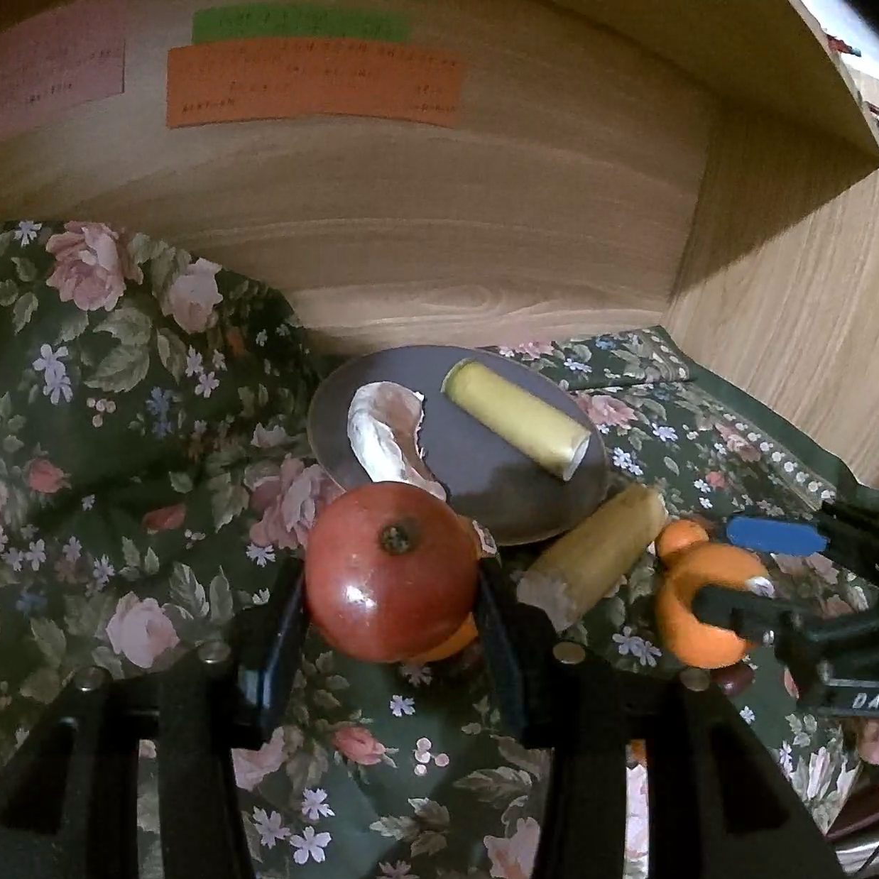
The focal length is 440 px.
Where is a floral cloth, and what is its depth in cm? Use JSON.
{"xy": [74, 418], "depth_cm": 17.0}
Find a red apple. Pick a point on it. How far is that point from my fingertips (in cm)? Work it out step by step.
Where the fingertips would meet: pixel (391, 572), depth ≈ 13.1 cm
Red apple: pixel (390, 556), depth ≈ 9.7 cm
Ahead = object depth − fingertip depth = 9.7 − 13.1 = -3.4 cm
Right of the fingertips ≈ 0.0 cm
Down from the fingertips ≈ -1.3 cm
Straight-line distance = √(ahead² + right² + down²) = √((-3.4)² + 0.0² + (-1.3)²) = 3.6 cm
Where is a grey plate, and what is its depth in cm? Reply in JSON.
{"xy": [493, 482], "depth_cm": 25.6}
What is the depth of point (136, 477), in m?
0.209
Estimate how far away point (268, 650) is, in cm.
7.5
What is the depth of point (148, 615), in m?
0.172
